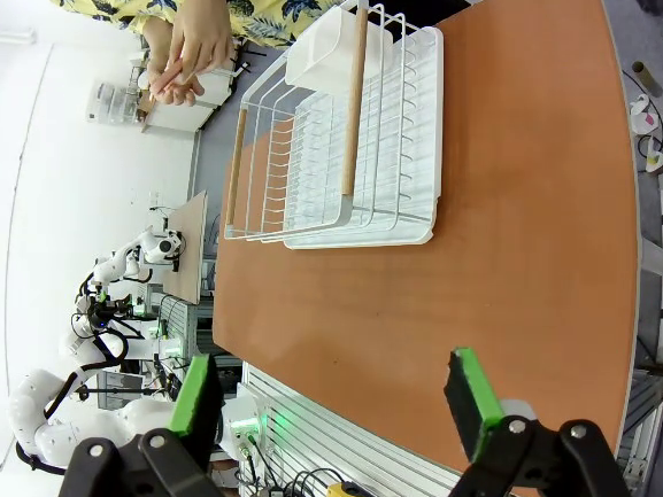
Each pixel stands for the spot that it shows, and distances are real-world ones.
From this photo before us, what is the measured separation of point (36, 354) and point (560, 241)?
5.65 m

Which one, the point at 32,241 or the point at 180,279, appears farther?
the point at 32,241

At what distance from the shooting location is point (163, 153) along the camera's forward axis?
17.018 feet

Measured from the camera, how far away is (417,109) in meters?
0.55

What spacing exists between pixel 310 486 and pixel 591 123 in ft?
3.00

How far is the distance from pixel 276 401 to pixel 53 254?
4720 millimetres

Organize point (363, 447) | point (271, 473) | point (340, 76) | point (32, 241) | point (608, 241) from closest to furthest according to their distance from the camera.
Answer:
point (608, 241)
point (340, 76)
point (363, 447)
point (271, 473)
point (32, 241)

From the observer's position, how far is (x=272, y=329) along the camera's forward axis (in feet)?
2.96

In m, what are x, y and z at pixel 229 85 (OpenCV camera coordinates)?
(-1.130, -1.800, 4.268)

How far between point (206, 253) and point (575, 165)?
205.9 cm

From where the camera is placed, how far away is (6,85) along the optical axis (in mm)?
3952

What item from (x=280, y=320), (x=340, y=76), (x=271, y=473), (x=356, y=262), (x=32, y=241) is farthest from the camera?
(x=32, y=241)

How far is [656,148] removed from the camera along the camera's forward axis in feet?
3.08

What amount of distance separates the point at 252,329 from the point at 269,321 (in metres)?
0.11

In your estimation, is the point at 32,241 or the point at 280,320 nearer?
the point at 280,320

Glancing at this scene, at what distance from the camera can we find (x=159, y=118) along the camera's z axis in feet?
15.89

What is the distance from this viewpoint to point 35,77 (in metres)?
4.16

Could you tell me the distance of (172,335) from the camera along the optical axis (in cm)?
232.4

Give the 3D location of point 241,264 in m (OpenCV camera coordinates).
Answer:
(-0.242, 0.043, 1.109)

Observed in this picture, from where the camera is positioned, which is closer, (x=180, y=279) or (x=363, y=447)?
(x=363, y=447)

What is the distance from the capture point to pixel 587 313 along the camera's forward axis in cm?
33.1

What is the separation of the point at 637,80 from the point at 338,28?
1.08 metres

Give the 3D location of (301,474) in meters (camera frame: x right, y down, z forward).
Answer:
(-0.075, 0.550, 0.910)
